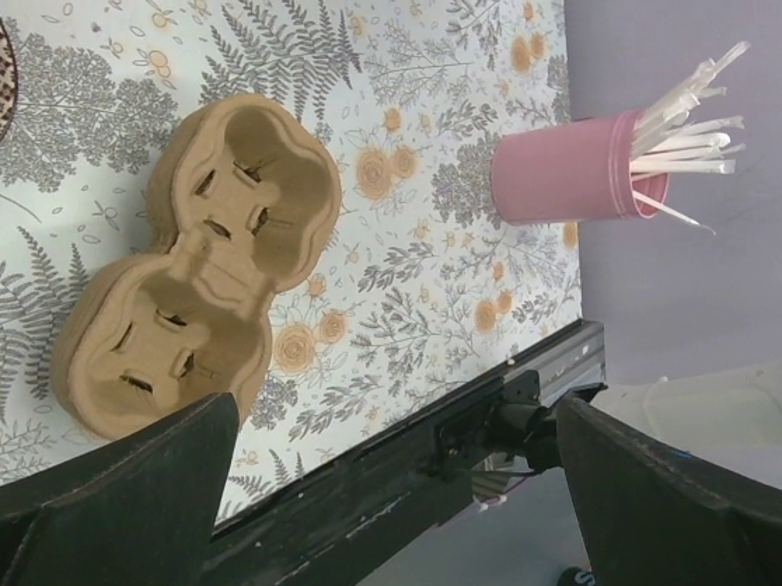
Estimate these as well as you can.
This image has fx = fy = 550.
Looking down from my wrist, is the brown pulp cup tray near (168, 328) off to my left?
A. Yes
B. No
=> A.
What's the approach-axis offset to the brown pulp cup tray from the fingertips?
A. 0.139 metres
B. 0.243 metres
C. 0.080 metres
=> A.
